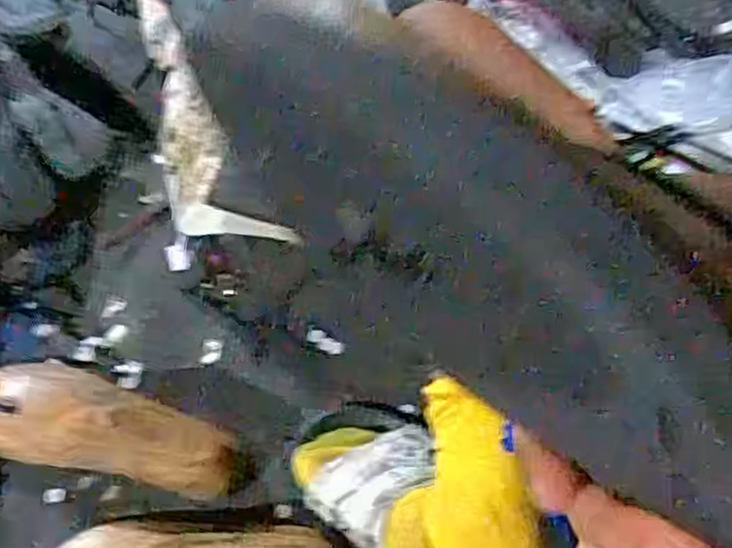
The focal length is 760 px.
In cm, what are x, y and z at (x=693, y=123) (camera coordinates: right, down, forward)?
(31.9, -15.0, 77.1)

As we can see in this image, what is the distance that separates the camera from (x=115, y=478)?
616 mm

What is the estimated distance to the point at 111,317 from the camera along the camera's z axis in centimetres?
69.0

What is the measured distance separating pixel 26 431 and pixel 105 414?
0.086 meters

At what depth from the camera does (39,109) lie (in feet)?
2.398

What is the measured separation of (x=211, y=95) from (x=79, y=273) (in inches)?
8.26

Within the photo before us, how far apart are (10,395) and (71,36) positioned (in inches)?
15.43

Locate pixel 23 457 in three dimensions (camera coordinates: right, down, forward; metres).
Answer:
(-0.278, 0.147, 0.596)

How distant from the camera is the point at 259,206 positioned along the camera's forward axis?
0.656 metres

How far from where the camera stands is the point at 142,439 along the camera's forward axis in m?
0.566

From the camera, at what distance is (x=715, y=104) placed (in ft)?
2.502

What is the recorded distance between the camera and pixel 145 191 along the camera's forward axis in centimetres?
75.2

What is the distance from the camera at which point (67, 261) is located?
0.704 m

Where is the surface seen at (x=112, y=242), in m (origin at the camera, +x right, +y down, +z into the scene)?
(-0.250, -0.032, 0.722)

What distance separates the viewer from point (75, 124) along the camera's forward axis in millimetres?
746
